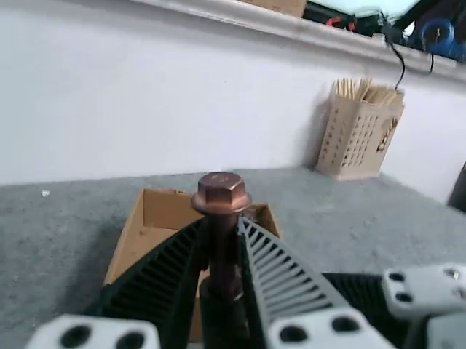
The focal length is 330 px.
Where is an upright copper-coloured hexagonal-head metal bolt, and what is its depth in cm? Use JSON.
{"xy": [220, 194], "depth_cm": 10.6}
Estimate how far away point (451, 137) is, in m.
0.925
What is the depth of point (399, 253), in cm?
45.0
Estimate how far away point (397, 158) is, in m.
0.826
